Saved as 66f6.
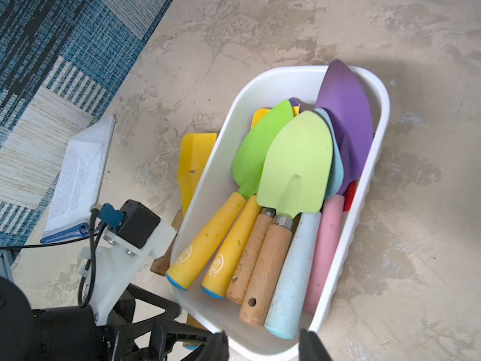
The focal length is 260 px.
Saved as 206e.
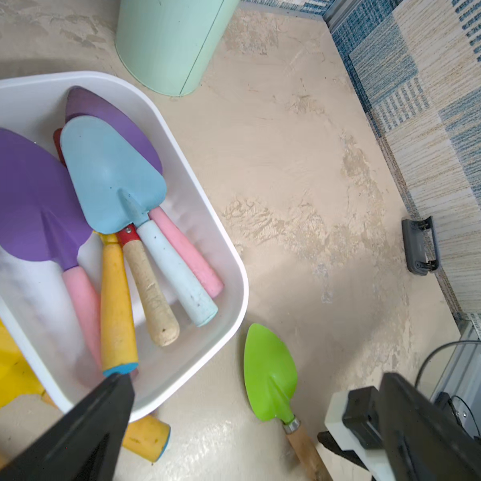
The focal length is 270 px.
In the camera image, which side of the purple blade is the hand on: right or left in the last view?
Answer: right
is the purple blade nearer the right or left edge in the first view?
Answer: right
